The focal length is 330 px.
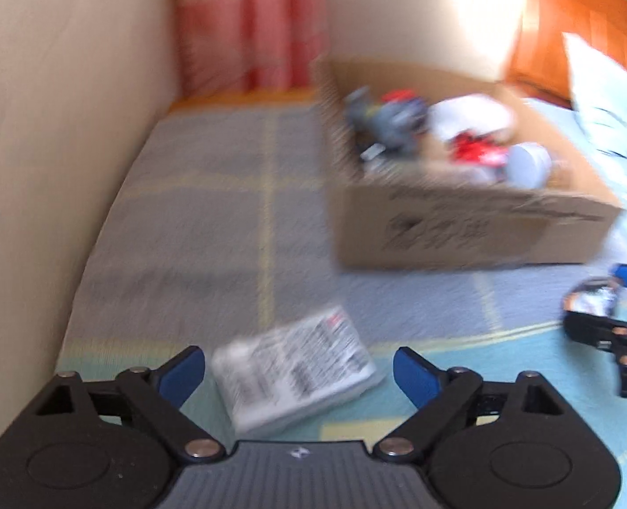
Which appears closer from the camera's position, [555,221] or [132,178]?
[555,221]

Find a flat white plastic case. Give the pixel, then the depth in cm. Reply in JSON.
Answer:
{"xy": [303, 392], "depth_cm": 16.4}

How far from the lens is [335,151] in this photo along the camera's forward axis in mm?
187

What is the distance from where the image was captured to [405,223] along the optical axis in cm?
18.4

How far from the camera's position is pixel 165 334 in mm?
181

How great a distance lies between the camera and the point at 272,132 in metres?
0.326

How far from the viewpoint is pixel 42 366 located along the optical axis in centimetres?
15.4

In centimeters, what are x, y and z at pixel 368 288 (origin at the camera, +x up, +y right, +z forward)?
(-2.2, 3.5, 21.0)

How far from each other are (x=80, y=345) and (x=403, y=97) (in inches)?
14.44

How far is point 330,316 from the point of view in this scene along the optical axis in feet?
0.633

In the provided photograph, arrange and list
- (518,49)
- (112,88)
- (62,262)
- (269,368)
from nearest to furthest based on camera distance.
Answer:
(269,368) → (62,262) → (112,88) → (518,49)

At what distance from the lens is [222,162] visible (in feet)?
0.942

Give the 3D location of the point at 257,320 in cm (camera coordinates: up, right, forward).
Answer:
(-3.9, -3.4, 19.3)

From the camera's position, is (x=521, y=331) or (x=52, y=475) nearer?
(x=52, y=475)

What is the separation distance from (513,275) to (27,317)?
0.347 m

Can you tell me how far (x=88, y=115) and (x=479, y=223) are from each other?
31.7 cm

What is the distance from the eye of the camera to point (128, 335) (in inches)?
7.00

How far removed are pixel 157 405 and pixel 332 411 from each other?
4.47 inches
